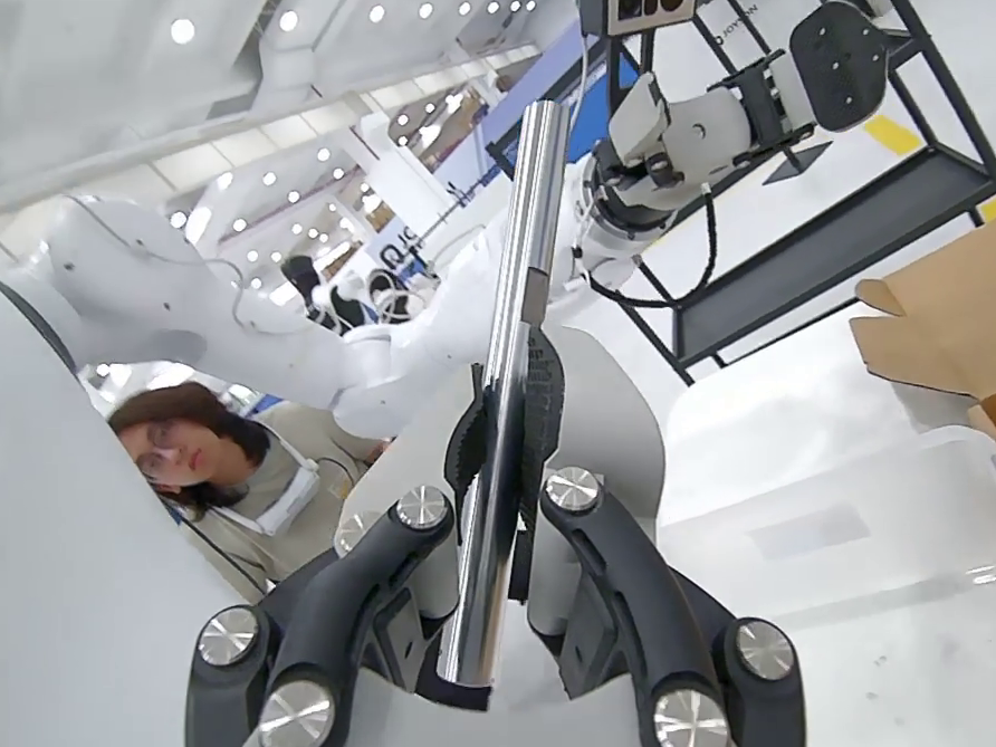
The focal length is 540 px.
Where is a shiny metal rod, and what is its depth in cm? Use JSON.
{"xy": [491, 507], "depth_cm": 12.1}
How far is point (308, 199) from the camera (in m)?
5.145
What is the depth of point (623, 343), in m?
2.774
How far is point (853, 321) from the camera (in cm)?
43.7
